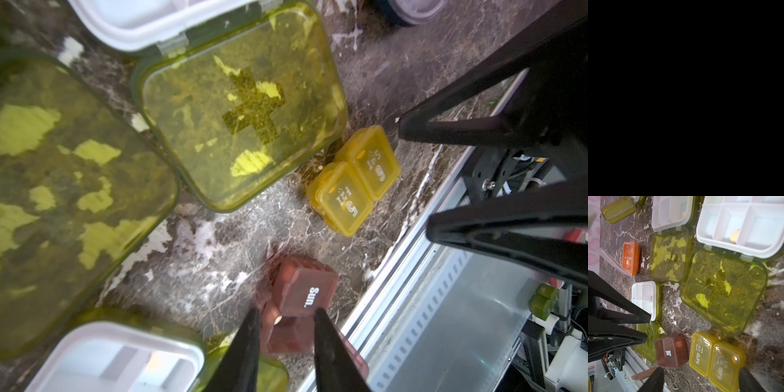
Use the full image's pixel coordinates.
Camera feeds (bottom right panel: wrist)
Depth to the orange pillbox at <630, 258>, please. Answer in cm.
27.0

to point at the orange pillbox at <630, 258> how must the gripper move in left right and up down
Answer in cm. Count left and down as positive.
(15.7, -5.4)

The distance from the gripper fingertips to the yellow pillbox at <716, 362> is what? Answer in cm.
2.8

